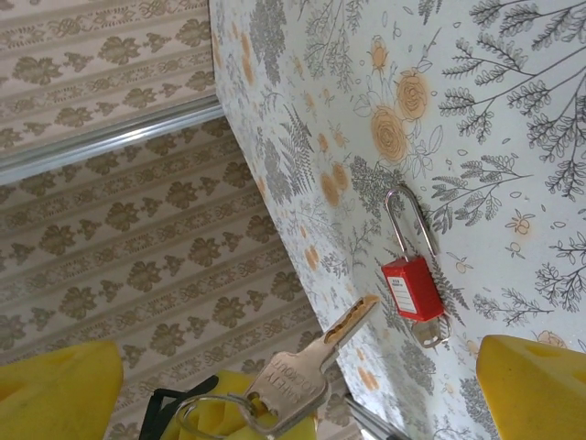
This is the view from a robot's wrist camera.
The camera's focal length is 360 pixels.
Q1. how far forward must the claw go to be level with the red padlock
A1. 16 centimeters.

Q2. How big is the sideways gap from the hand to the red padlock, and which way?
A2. Right: 8 centimeters.

